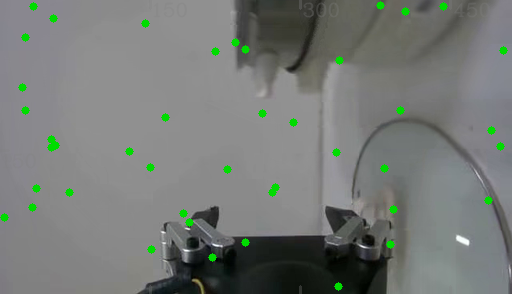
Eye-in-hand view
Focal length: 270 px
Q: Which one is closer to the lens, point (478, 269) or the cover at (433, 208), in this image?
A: point (478, 269)
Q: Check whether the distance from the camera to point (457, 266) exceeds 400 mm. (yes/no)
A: no
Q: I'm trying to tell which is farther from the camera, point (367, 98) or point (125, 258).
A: point (125, 258)
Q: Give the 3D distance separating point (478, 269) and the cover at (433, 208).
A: 70 mm
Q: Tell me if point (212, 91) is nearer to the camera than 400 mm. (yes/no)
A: no
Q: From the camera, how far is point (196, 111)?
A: 635 mm
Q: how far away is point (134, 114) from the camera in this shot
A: 624 mm
